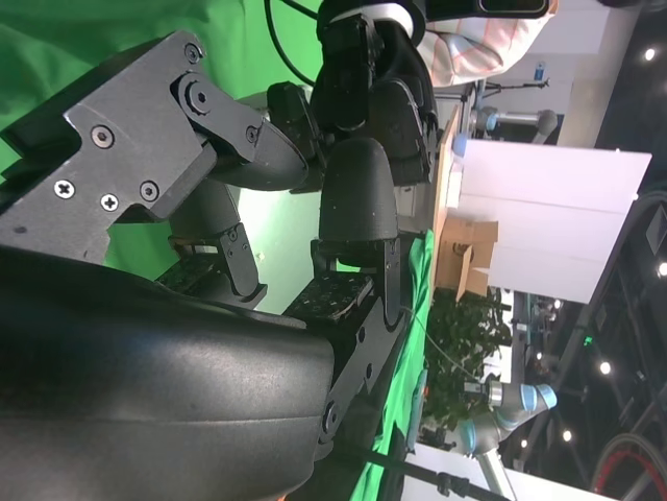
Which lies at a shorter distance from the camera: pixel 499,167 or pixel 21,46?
Pixel 21,46 is in front.
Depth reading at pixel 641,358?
390 cm.
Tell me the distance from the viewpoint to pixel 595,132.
439 cm, roughly.
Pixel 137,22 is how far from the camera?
Close to 27 cm.
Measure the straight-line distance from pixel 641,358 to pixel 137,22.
They're about 492 cm apart.
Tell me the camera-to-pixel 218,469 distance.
Depth: 8 cm.
